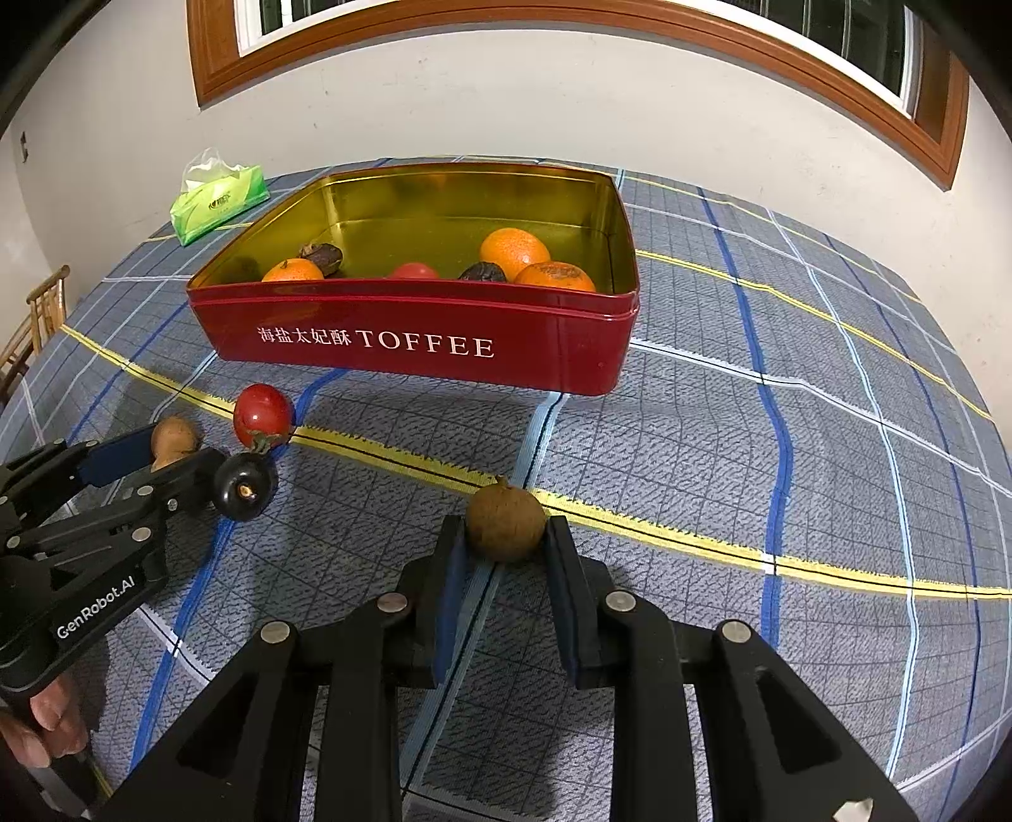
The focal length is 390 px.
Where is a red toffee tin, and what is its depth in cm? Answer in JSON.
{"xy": [412, 345], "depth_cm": 15.8}
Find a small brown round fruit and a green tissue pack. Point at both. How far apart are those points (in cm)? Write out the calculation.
Small brown round fruit: pixel (505, 520), depth ≈ 11.0 cm
Green tissue pack: pixel (219, 201), depth ≈ 32.3 cm
Gap across the image ≈ 47.0 cm
Depth gap = 32.3 - 11.0 = 21.3 cm
Distance = sqrt(gap across the image^2 + depth gap^2) = sqrt(47.0^2 + 21.3^2) = 51.6 cm
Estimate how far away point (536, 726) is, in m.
0.091
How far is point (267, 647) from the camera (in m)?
0.058
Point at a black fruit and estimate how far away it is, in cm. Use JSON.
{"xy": [245, 485], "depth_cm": 11.9}
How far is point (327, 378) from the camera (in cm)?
17.3
